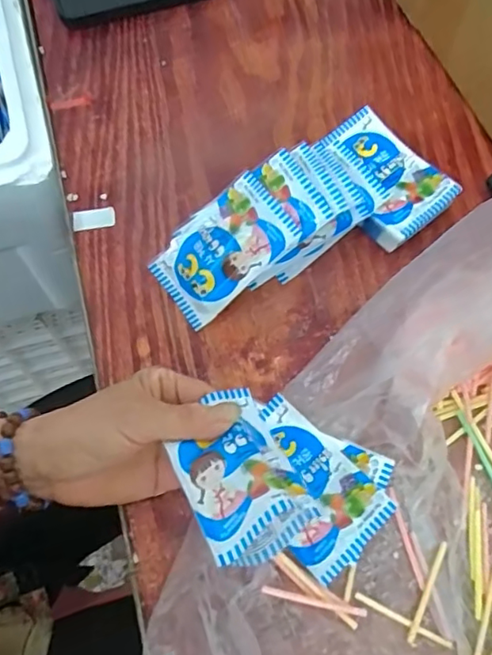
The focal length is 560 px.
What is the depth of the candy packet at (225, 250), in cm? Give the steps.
Edge pixels: (169, 296), (277, 200)
Actual size ≈ 10.6 cm
Size in the image = sqrt((277 - 169)^2 + (296 - 200)^2) = 144 px
Distance = focal length * actual size / size in the image = 560 * 10.6 / 144 = 41.2 cm
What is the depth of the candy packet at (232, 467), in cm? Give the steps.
Edge pixels: (200, 399), (278, 553)
Actual size ≈ 9.2 cm
Size in the image = sqrt((278 - 200)^2 + (553 - 399)^2) = 173 px
Distance = focal length * actual size / size in the image = 560 * 9.2 / 173 = 29.8 cm
